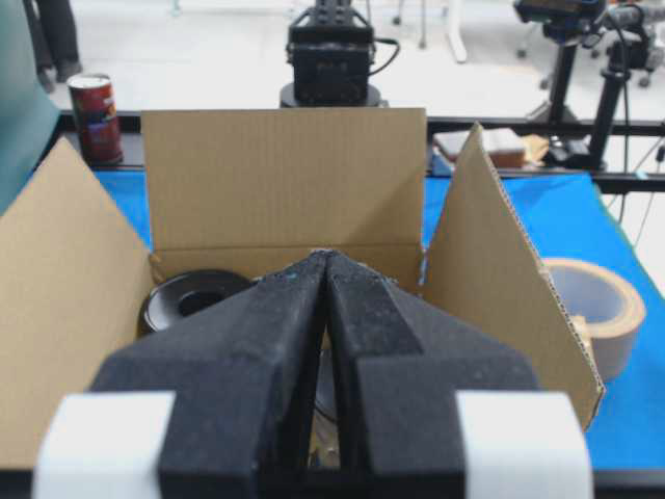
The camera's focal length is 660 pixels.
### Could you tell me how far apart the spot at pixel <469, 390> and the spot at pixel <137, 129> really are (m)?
0.81m.

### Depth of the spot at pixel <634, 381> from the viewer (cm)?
45cm.

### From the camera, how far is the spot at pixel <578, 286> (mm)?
478mm.

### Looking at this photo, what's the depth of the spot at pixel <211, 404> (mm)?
70mm.

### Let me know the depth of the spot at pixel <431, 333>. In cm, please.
9cm.

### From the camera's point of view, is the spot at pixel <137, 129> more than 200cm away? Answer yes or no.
No.

